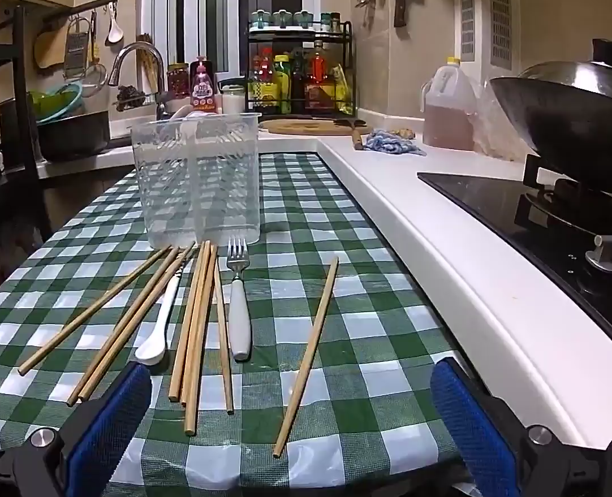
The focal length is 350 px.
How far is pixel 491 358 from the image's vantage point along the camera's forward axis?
190 millimetres

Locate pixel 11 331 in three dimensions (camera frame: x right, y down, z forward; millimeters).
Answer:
(-291, 78, 244)

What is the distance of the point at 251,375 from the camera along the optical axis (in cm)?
22.9

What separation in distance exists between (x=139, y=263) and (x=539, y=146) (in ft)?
1.736

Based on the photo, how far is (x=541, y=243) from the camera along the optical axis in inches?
11.57

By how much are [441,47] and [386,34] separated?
174 millimetres

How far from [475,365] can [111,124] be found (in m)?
1.550

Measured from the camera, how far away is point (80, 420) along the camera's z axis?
0.068 meters

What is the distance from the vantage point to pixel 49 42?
1.026m

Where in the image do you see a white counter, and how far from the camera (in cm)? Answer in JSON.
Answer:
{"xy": [432, 238], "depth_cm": 30.7}

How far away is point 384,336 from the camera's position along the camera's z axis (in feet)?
0.886

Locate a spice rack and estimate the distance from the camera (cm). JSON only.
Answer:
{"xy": [302, 69], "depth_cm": 122.4}

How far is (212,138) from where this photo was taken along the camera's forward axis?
0.362 meters

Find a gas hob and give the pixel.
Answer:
(602, 250)

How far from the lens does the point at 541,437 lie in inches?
2.46

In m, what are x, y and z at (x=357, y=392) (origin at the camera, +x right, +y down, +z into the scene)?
(0.035, 0.096, 0.217)

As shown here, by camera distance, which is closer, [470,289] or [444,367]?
[444,367]

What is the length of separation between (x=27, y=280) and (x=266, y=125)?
33.25 inches

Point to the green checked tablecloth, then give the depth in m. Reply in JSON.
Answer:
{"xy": [347, 329], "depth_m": 0.279}

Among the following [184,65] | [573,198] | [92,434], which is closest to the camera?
[92,434]

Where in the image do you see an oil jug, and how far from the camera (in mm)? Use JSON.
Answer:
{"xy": [452, 108], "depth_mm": 789}

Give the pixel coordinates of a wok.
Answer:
(596, 131)

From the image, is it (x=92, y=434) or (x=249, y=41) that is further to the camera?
(x=249, y=41)
